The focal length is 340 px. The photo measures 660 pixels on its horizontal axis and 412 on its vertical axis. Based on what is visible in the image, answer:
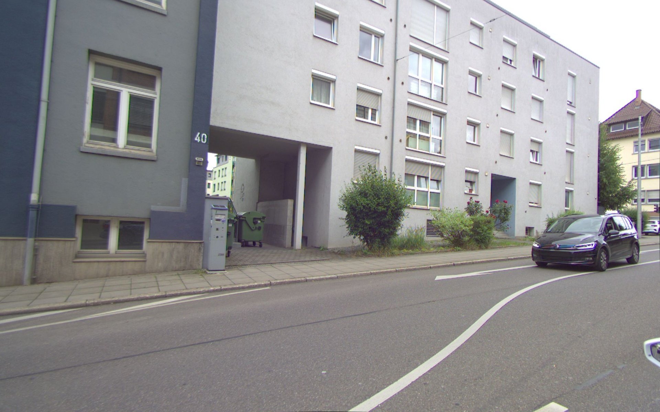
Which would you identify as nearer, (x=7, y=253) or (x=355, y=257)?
(x=7, y=253)

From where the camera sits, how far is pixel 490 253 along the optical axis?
13.0 m

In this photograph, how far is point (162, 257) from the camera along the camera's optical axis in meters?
8.69

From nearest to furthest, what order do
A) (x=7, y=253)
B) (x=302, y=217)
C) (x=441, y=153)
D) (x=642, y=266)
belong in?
(x=7, y=253) → (x=642, y=266) → (x=302, y=217) → (x=441, y=153)

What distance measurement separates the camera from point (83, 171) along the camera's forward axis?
8.01 m

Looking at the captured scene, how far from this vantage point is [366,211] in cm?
1233

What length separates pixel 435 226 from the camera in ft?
59.1

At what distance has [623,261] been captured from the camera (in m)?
11.0

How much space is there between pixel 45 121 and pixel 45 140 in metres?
0.41

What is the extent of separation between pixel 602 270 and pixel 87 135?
46.1 ft

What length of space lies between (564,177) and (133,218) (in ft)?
90.1

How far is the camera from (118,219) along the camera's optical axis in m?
8.62

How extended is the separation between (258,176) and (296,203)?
5.37 meters

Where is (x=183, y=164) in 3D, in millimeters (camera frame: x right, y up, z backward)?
(-4002, 1140, -9108)

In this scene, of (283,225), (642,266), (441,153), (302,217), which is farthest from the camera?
(441,153)

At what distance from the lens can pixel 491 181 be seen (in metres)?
22.5

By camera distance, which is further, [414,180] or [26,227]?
[414,180]

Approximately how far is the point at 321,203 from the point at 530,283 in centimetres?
889

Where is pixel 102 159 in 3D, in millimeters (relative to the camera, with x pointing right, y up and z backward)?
(-5582, 1132, -8198)

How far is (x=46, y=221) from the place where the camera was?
298 inches

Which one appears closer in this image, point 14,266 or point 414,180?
point 14,266

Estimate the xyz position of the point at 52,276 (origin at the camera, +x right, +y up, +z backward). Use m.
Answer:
(-6.24, -1.45, -7.54)

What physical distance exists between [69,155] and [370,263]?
26.7 feet
